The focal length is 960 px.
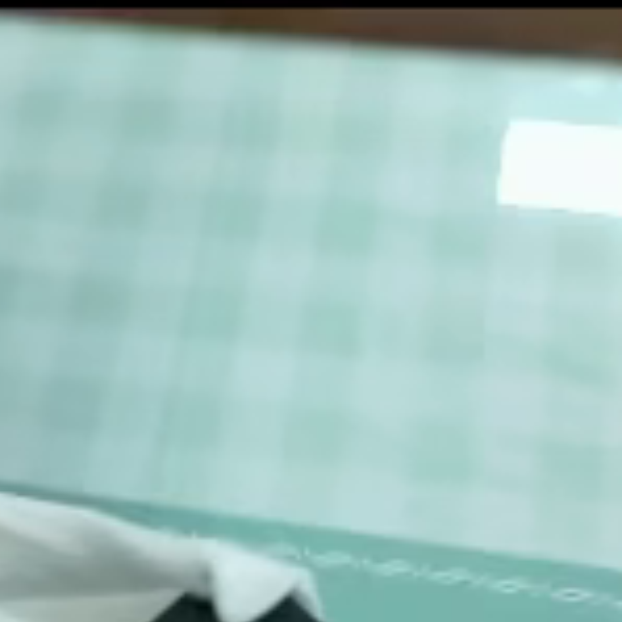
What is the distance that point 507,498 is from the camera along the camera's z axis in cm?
59.6

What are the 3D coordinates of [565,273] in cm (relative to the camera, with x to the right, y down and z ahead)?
(16.9, -2.4, 66.5)

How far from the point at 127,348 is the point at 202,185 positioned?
0.446ft

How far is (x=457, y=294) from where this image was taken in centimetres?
65.9

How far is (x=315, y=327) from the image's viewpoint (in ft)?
2.127

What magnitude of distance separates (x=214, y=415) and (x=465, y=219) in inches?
8.74

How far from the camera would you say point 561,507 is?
23.39 inches

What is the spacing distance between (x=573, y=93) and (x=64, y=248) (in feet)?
1.247

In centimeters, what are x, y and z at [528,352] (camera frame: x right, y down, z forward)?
(14.1, 2.8, 64.0)

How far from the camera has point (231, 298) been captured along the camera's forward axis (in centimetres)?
65.7

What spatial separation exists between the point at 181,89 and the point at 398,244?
20.5cm

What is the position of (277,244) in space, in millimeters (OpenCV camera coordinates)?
(-24, -46, 675)

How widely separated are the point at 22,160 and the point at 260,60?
0.193 metres

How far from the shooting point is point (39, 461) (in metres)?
0.602

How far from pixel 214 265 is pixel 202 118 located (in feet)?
0.401

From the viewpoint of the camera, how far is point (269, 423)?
0.617 meters

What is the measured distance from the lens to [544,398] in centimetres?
62.5

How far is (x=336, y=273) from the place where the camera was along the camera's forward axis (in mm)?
665
